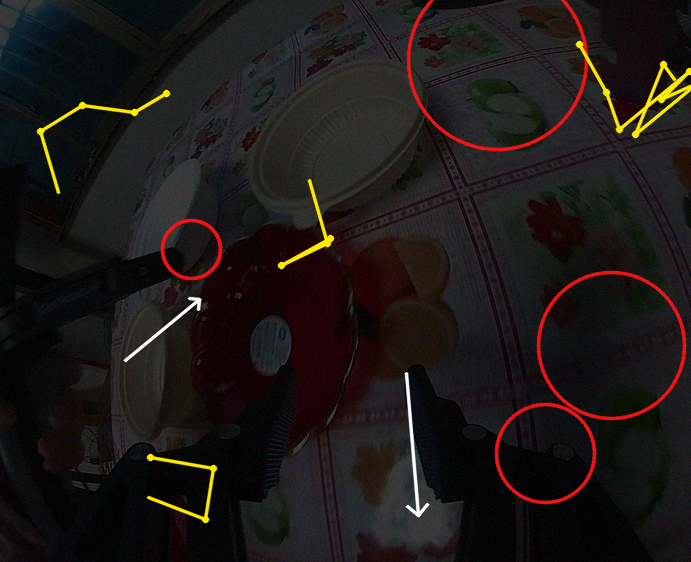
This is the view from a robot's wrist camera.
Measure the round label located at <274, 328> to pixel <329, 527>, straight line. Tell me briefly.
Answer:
Around 6 inches, point to point.
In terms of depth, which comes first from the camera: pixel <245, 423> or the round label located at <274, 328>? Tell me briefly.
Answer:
Looks like pixel <245, 423>.
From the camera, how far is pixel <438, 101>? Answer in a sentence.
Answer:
The camera is 8 inches from pixel <438, 101>.
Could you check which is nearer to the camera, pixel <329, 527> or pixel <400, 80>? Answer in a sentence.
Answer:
Pixel <329, 527> is in front.
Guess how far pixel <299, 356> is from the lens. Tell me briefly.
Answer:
8 inches.
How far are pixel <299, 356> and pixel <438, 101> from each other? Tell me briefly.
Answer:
Somewhere around 9 inches.
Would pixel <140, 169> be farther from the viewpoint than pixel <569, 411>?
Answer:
yes
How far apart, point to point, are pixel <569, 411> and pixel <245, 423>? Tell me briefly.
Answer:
roughly 6 inches
